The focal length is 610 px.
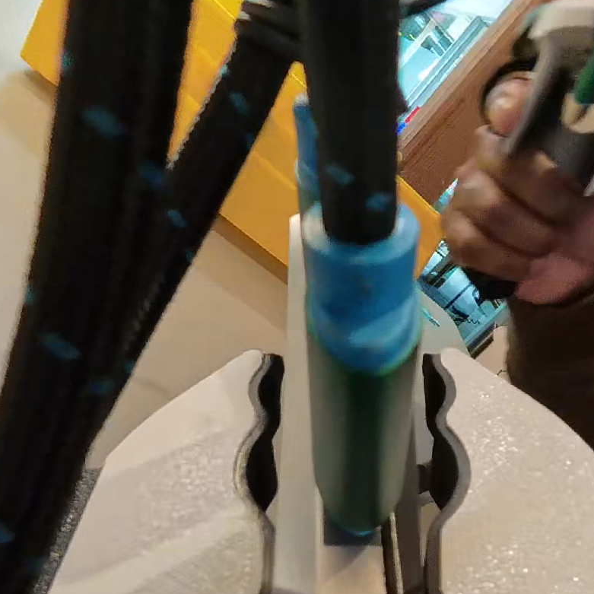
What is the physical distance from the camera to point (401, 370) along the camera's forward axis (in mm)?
59

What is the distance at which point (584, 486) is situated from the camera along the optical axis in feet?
0.270

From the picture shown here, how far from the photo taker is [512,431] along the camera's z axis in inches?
3.75

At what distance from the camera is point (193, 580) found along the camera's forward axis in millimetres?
71

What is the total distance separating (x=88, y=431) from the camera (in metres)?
0.047

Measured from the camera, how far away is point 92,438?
0.048 metres

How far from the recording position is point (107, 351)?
0.152 ft

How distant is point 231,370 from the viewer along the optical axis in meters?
0.118

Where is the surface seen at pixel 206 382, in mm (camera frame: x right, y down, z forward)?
(-16, 17, 114)

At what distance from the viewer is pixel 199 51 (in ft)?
1.336
